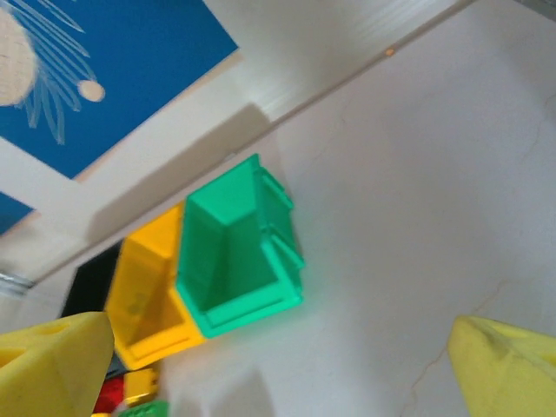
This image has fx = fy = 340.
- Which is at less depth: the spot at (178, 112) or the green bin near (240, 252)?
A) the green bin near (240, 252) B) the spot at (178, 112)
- A
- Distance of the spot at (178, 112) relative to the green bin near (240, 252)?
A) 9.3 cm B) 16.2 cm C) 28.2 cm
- C
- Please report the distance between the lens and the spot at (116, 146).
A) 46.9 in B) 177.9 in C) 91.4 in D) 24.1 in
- D
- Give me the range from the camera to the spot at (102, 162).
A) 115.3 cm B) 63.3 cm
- B
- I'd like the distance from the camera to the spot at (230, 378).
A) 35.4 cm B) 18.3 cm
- A
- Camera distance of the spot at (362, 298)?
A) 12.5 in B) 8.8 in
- A
